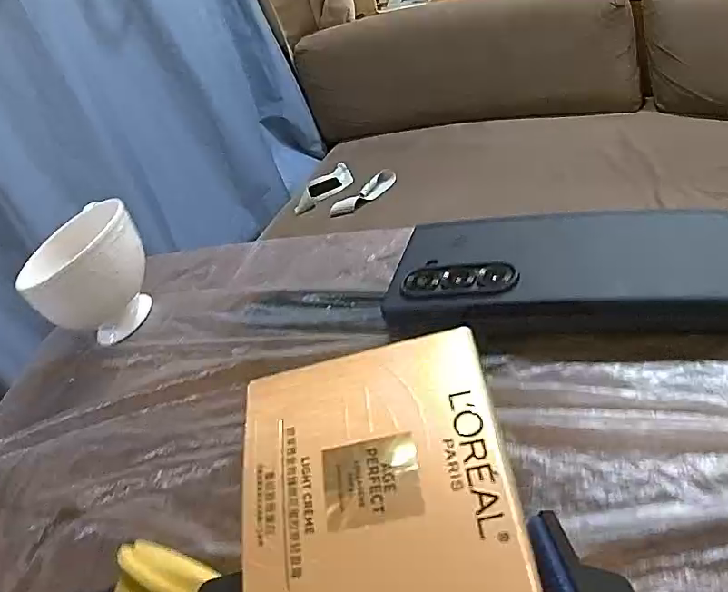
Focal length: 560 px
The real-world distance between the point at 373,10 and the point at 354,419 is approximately 178.1 cm.
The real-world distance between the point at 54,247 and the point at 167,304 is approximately 10.4 cm.
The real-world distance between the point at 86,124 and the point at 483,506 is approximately 118.0 cm.
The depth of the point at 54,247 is 35.5 cm.
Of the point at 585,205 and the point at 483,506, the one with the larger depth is the point at 585,205.
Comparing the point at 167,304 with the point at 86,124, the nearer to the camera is the point at 167,304.
